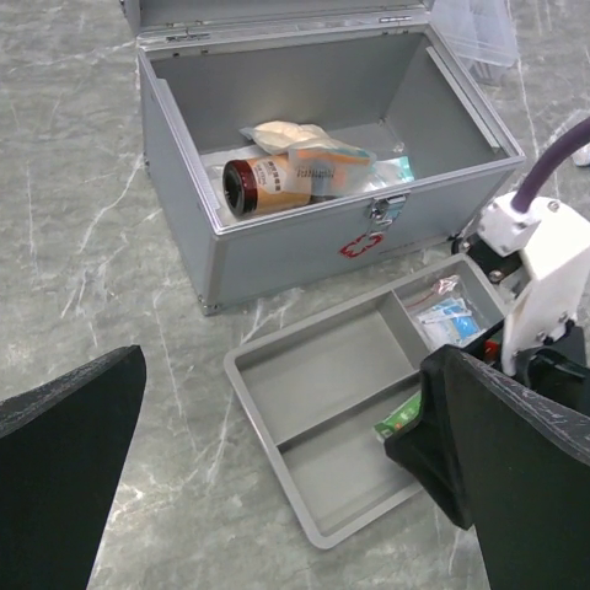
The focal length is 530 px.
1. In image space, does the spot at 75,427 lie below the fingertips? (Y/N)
Y
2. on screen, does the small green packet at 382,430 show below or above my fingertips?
below
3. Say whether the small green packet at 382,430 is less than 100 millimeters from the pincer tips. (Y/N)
N
